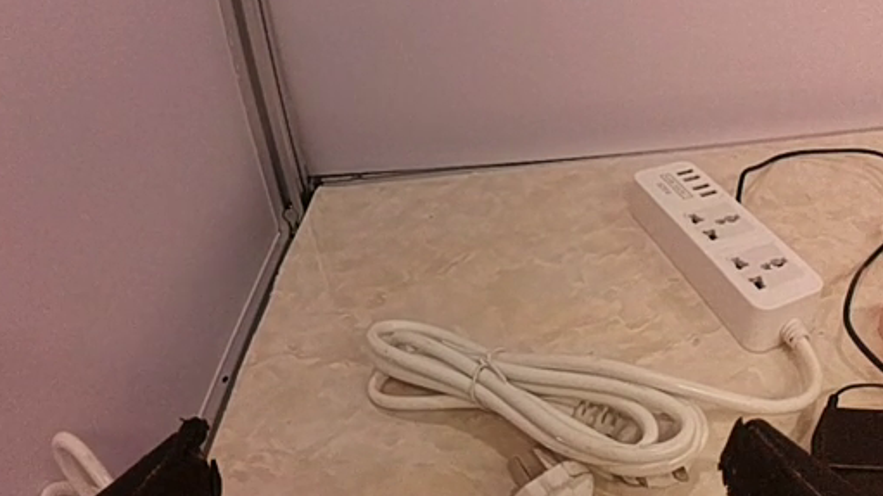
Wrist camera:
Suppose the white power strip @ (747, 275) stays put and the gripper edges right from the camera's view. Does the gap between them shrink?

yes

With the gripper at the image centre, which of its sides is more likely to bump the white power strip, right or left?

right

